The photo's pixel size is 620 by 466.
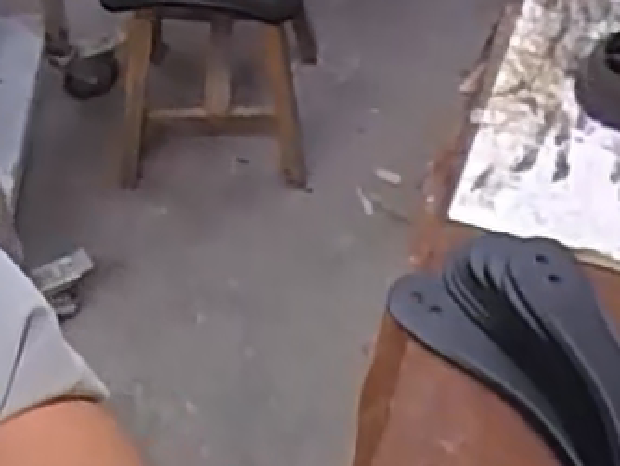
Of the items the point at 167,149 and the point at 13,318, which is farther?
the point at 167,149

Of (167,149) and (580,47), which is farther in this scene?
(167,149)

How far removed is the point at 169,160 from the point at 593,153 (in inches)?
39.52

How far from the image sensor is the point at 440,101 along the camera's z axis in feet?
5.774

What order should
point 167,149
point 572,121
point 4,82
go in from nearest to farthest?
point 572,121
point 4,82
point 167,149

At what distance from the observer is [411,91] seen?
1786 mm

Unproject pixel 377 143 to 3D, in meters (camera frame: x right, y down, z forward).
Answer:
(0.108, -0.143, 1.791)

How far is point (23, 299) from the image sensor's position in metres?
0.358

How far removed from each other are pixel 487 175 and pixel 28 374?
577 mm

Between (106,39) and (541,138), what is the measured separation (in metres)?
1.005

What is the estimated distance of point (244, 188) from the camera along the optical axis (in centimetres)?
174.9

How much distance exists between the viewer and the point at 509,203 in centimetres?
85.4

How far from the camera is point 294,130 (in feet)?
5.635

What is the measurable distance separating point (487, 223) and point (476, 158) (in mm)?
62

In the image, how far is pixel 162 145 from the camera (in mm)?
1784

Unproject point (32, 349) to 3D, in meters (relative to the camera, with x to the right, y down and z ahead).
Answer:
(-0.089, 0.037, 0.356)

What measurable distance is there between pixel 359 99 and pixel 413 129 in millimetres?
105

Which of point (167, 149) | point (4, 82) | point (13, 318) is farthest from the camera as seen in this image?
point (167, 149)

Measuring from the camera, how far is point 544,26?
0.961m

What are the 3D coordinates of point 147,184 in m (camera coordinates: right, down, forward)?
(-0.263, -0.078, 1.797)

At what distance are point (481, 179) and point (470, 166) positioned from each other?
0.053 feet

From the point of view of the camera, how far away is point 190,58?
1.787 m

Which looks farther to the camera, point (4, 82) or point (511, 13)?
point (4, 82)
